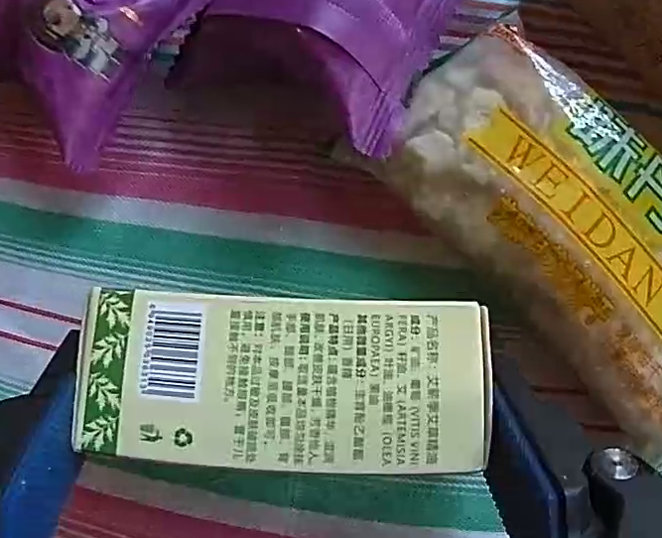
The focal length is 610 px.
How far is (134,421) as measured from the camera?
8.8 centimetres

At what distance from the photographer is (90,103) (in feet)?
0.42

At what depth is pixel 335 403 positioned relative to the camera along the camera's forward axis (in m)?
0.09

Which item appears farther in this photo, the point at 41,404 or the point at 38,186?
the point at 38,186

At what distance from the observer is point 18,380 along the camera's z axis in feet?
0.43

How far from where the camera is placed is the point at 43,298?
136 millimetres

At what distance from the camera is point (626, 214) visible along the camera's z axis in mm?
111

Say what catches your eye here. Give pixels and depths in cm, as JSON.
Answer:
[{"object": "small green box", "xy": [283, 382], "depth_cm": 9.3}, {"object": "striped bench", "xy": [243, 218], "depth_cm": 13.8}]

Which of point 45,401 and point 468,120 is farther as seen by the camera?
point 468,120

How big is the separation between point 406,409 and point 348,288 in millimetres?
46

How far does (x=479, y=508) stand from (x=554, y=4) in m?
0.13

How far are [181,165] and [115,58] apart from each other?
1.20 inches

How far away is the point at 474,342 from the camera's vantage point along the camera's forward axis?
0.311 feet

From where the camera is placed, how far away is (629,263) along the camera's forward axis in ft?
0.36

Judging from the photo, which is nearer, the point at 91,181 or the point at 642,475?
the point at 642,475

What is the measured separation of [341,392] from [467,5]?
0.357 feet

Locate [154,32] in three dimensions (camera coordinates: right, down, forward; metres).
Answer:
(-0.040, -0.054, 0.129)

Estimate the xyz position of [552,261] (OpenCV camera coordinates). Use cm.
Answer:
(4.2, 0.0, 11.2)
